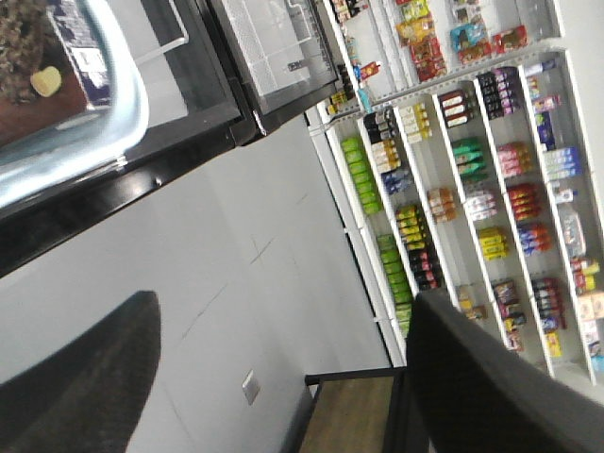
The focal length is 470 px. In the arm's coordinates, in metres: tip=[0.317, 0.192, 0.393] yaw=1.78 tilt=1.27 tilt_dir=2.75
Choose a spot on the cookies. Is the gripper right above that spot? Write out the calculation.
Cookies: pixel (45, 81)
Going straight down, the gripper lands: left of the picture
Offset right in the picture: about 0.019 m
Offset up in the picture: about 0.192 m
Picture right, in the arm's axes = (cos(yaw), sin(yaw)) = (cos(1.78), sin(1.78)) = (-0.208, 0.978)
Picture up, in the arm's axes = (-sin(yaw), cos(yaw)) = (-0.978, -0.208)
Move = offset right * picture right + offset up * picture up = 0.019 * (-0.208, 0.978) + 0.192 * (-0.978, -0.208) = (-0.192, -0.021) m
Target = tip + move = (0.317, 0.192) + (-0.192, -0.021) = (0.125, 0.171) m
Length of the move = sqrt((-0.192)^2 + (-0.021)^2) = 0.193 m
Lined up (within 0.02 m)? 0.193 >= 0.02, so no
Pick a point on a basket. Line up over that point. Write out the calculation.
Basket: pixel (127, 104)
Going straight down, the gripper lands: left of the picture
Offset right in the picture: about 0.066 m
Offset up in the picture: about 0.200 m
Picture right, in the arm's axes = (cos(yaw), sin(yaw)) = (cos(1.78), sin(1.78)) = (-0.208, 0.978)
Picture up, in the arm's axes = (-sin(yaw), cos(yaw)) = (-0.978, -0.208)
Move = offset right * picture right + offset up * picture up = 0.066 * (-0.208, 0.978) + 0.200 * (-0.978, -0.208) = (-0.209, 0.023) m
Target = tip + move = (0.317, 0.192) + (-0.209, 0.023) = (0.108, 0.215) m
Length of the move = sqrt((-0.209)^2 + 0.023^2) = 0.210 m
Lined up before the move (within 0.02 m)? 0.210 >= 0.02, so no
